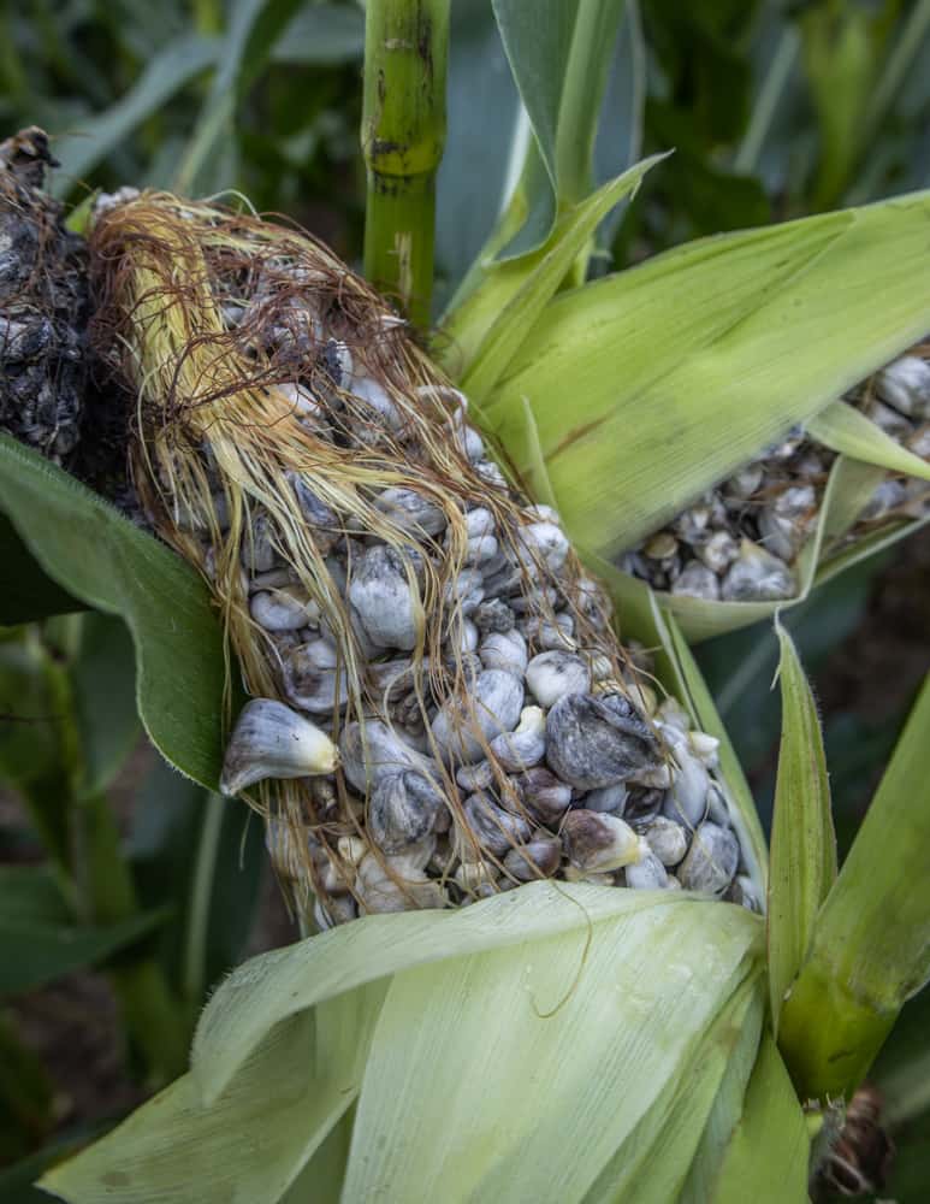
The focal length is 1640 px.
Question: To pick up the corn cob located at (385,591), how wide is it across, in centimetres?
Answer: approx. 7.8cm

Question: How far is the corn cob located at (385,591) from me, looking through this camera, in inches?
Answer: approx. 12.8in

